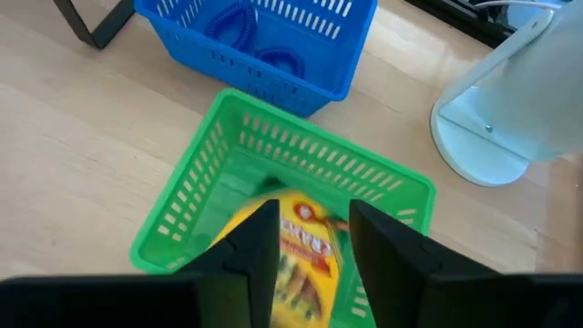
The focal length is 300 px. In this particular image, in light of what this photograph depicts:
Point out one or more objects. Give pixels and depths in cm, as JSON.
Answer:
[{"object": "yellow-green box", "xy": [305, 246], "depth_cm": 17.3}, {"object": "green basket", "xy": [228, 156], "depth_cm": 22.6}]

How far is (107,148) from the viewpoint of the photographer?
21.3cm

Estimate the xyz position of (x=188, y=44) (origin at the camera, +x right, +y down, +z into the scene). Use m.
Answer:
(-0.073, -0.084, 0.211)

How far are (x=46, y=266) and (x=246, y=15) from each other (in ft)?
0.791

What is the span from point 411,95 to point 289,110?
0.421 ft

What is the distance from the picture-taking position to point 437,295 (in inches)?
2.15

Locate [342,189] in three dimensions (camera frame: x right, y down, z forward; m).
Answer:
(0.042, 0.022, 0.235)

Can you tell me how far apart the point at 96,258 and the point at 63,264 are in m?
0.018

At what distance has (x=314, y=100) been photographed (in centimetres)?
21.9

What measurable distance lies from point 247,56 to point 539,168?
0.308m

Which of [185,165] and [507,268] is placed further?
[507,268]

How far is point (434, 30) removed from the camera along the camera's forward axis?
13.01 inches

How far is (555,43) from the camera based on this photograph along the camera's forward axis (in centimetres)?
16.9

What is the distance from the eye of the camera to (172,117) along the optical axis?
232 millimetres

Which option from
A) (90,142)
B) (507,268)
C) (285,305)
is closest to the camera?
(285,305)

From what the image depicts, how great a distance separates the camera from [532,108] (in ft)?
0.651

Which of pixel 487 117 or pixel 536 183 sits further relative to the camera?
pixel 536 183

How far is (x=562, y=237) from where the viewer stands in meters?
0.276
